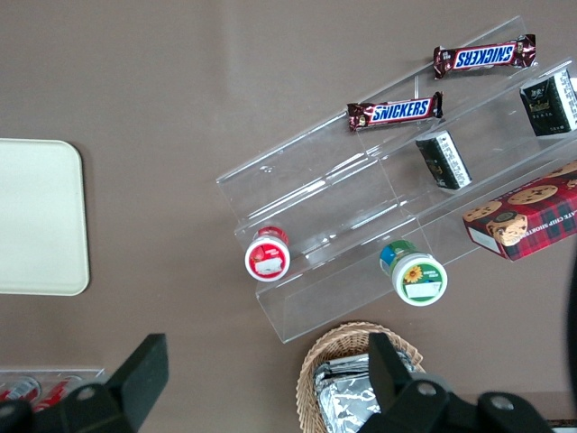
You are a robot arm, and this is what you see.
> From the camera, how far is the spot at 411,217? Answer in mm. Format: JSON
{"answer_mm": 501}
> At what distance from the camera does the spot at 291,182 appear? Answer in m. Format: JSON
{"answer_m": 0.563}
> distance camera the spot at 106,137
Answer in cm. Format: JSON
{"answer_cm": 55.2}
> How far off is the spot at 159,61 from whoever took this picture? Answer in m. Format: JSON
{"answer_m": 0.533}
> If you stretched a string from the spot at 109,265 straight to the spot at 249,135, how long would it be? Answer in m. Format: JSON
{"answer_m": 0.312}
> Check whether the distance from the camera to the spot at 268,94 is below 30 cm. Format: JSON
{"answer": false}
